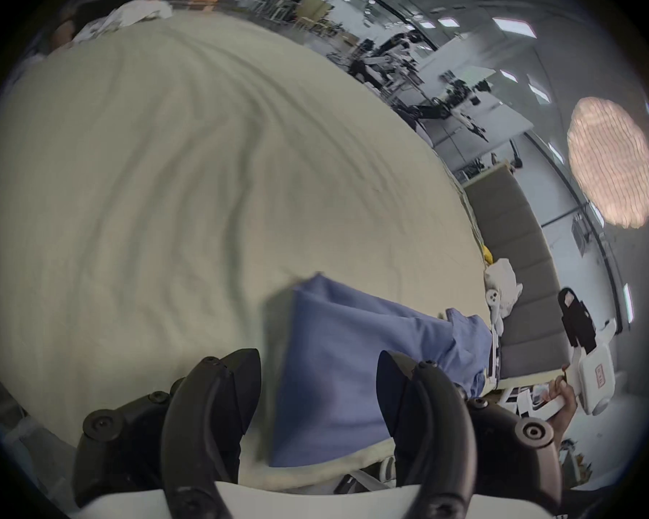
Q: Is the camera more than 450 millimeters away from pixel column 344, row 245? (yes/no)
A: No
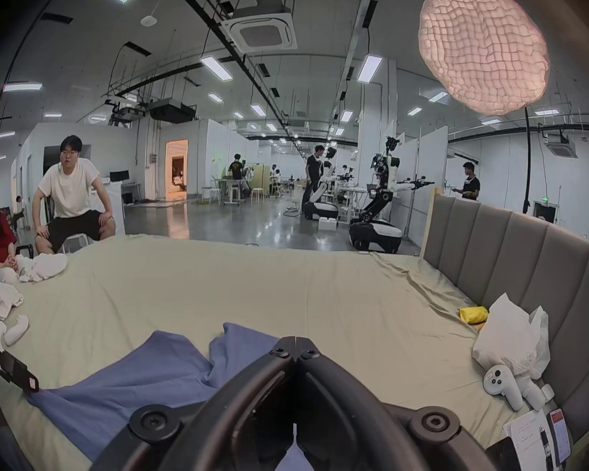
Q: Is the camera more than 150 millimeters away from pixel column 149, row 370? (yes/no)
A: Yes
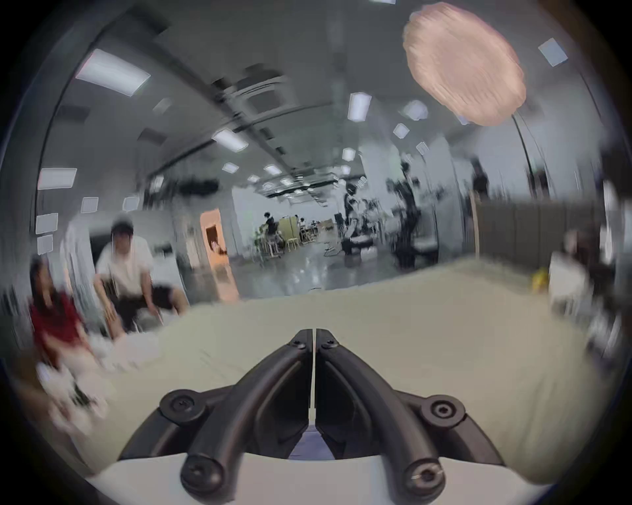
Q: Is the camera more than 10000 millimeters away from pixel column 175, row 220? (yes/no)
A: No
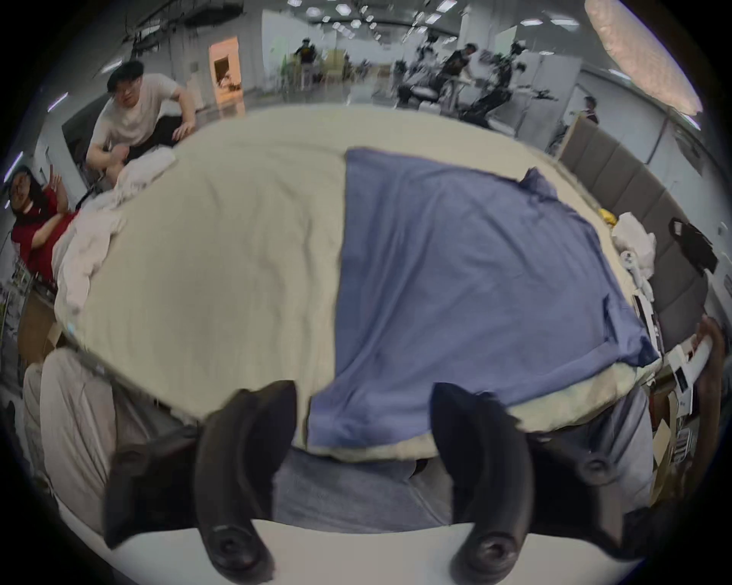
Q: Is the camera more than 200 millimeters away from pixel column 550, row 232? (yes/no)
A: Yes
